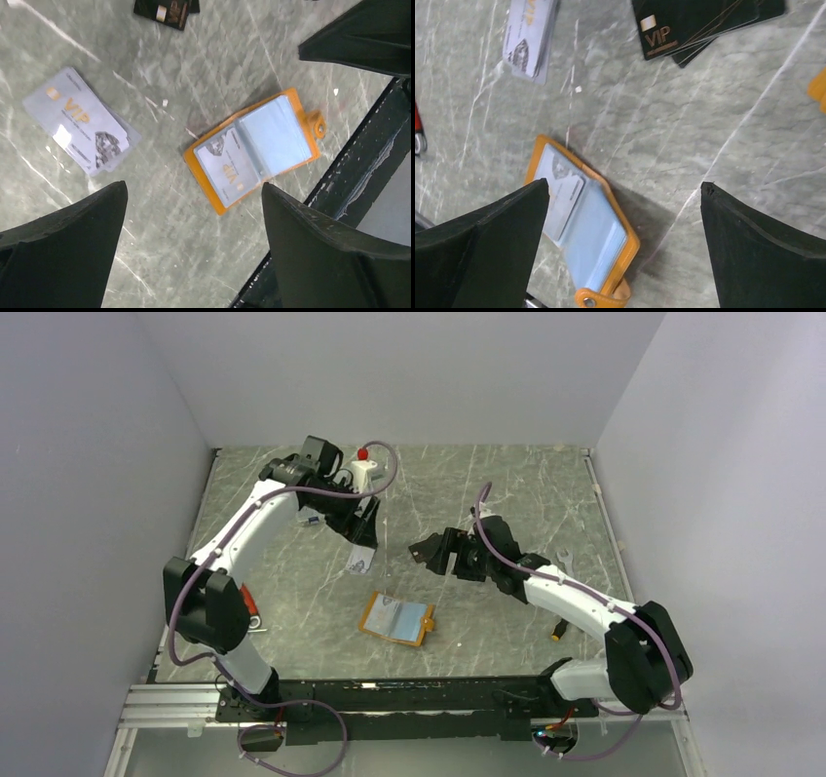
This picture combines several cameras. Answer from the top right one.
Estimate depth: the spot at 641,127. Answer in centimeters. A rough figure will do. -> It's 25 centimeters away.
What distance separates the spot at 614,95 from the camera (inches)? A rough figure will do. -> Looks like 10 inches.
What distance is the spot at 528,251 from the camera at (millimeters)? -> The camera is 125 millimeters from the spot at 528,251.
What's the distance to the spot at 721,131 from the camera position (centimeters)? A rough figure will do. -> I'd say 21 centimeters.
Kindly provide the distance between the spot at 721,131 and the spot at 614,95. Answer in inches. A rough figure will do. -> Estimated: 4 inches.
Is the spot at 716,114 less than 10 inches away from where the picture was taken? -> yep
